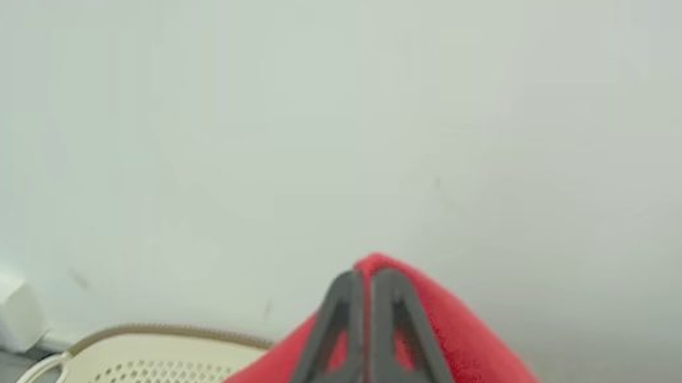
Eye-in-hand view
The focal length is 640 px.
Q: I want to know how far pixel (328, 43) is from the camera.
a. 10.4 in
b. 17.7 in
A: b. 17.7 in
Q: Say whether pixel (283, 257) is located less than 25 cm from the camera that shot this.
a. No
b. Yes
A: a. No
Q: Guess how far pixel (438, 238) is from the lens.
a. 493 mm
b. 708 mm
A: a. 493 mm
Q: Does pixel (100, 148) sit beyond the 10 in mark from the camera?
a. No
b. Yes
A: b. Yes
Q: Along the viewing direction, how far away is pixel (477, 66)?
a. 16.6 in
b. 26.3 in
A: a. 16.6 in
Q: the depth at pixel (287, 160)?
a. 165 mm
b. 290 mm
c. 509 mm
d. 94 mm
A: c. 509 mm
